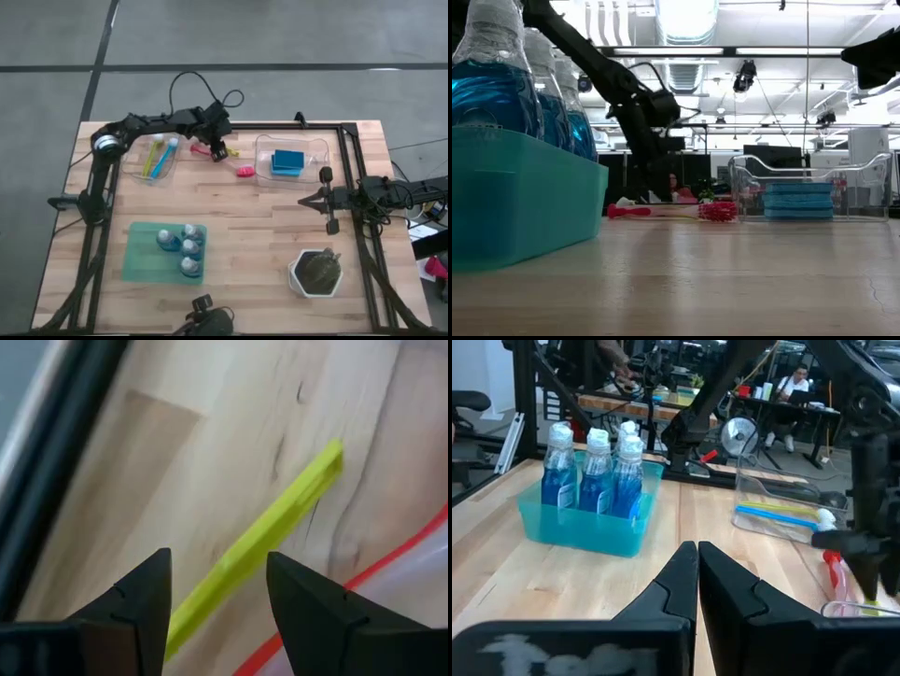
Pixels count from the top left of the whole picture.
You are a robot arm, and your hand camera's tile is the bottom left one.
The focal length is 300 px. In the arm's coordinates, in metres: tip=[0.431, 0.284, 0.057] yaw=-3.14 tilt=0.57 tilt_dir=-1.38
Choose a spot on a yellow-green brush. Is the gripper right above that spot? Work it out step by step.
Yellow-green brush: at (258, 542)
Spot straight below the gripper: (225, 564)
Offset right in the picture ≈ 0.014 m
Offset up in the picture ≈ 0.009 m
Picture right, in the arm's axes = (cos(yaw), sin(yaw)) = (cos(-3.14), sin(-3.14)) = (-1.000, -0.002)
Picture up, in the arm's axes = (-sin(yaw), cos(yaw)) = (0.002, -1.000)
Move = offset right × picture right + offset up × picture up = 0.014 × (-1.000, -0.002) + 0.009 × (0.002, -1.000) = (-0.014, -0.009) m
New position = tip + move = (0.431, 0.284) + (-0.014, -0.009) = (0.417, 0.275) m
Length of the move = √((-0.014)² + (-0.009)²) = 0.017 m
Lined up (within 0.02 m)? 0.017 < 0.02, so yes
